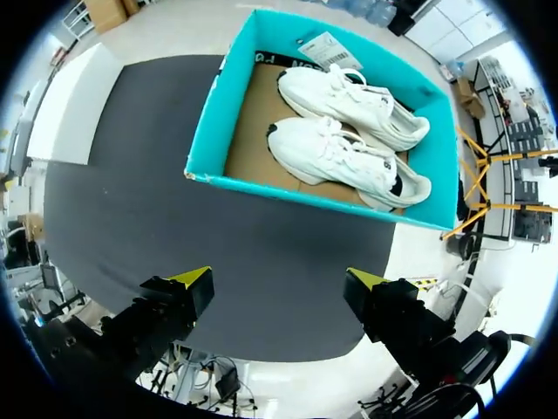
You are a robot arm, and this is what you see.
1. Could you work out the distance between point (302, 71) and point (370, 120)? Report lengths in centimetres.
Somewhere around 15.0 centimeters.
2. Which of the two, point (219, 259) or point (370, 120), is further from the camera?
Point (219, 259) is further away.
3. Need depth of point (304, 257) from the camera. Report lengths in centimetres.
I'd estimate 34.0 centimeters.
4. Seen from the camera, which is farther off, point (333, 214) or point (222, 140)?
Looks like point (333, 214).
